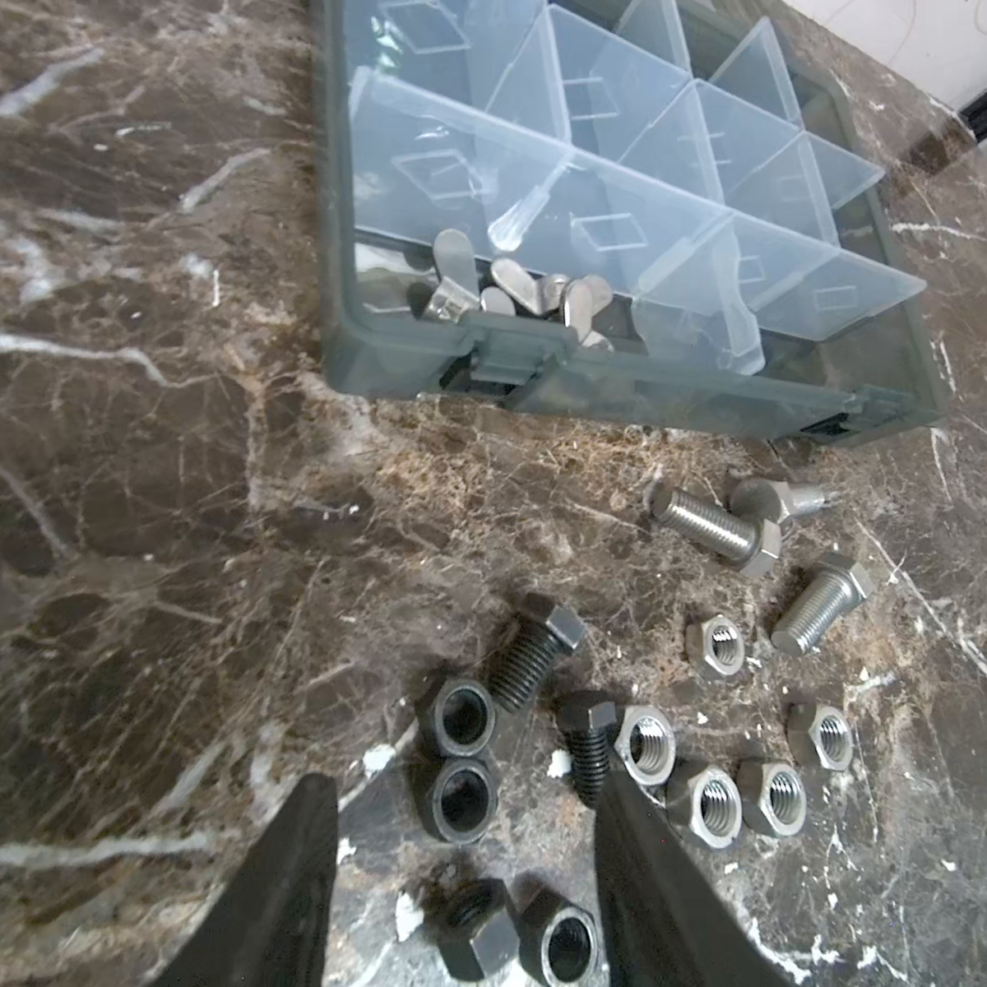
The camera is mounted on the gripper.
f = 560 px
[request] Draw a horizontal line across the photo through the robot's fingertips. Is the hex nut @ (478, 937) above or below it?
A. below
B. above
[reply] A.
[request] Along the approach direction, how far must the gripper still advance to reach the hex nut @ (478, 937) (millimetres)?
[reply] 15mm.
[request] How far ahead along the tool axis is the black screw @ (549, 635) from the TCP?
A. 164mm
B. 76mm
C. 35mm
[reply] B.
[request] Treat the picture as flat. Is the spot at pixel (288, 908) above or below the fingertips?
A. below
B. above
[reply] A.
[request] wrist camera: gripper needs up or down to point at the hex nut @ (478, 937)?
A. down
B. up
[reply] A.
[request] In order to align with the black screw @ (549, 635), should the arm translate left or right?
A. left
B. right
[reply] B.
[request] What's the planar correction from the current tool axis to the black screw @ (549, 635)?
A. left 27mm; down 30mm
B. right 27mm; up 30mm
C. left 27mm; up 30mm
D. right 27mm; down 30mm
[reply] D.
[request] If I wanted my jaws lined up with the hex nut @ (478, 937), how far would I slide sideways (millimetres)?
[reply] Right 4mm.
